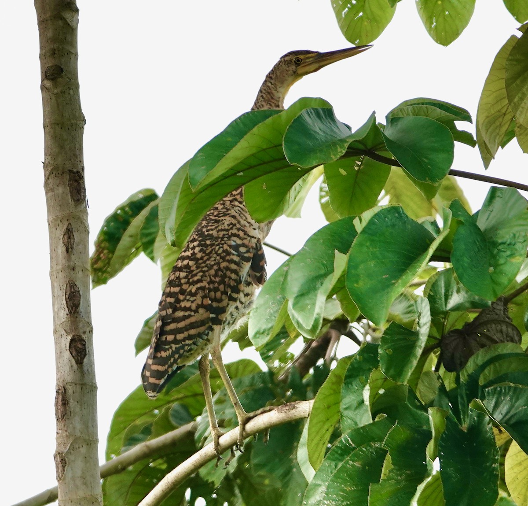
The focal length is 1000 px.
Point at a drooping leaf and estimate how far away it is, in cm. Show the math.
Position in the image: (494, 106)
Edges: (485, 166), (512, 35)
Size in the image = sqrt((512 - 485)**2 + (166 - 35)**2) = 134 px
True size ~ 17.4 cm
Depth = focal length * true size / size in the image = 1000 * 17.4 / 134 = 129.9 cm
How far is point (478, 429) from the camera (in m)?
0.993
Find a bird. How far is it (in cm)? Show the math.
Position in the image: (221, 270)
Edges: (154, 397), (300, 51)
Size in the image = sqrt((300 - 154)**2 + (397 - 51)**2) = 376 px
True size ~ 64.1 cm
Depth = focal length * true size / size in the image = 1000 * 64.1 / 376 = 170.5 cm
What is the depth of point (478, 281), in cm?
95.3
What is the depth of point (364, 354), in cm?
108.6
